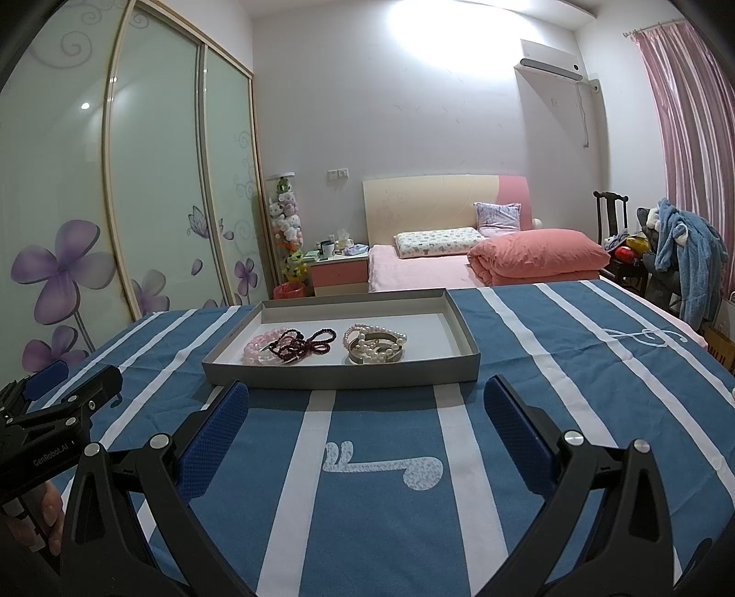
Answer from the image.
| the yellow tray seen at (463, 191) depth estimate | No yellow tray in this image |
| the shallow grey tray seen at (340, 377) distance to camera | 1 foot |
